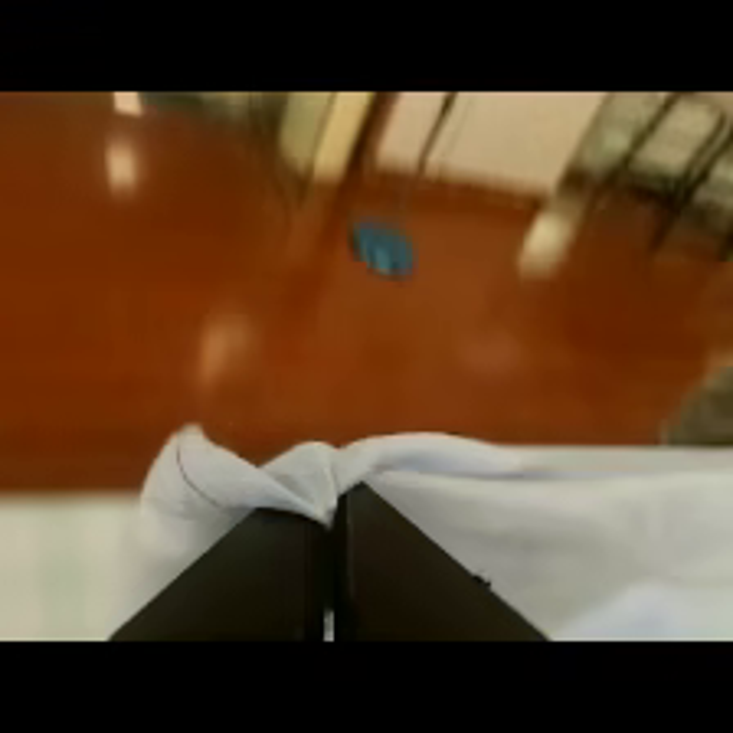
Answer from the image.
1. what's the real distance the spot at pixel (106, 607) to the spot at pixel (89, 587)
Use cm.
About 2.4 cm
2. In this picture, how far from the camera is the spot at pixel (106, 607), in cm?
About 69.6 cm
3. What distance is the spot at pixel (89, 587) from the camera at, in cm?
About 70.2 cm
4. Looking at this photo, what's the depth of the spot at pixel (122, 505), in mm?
About 775 mm
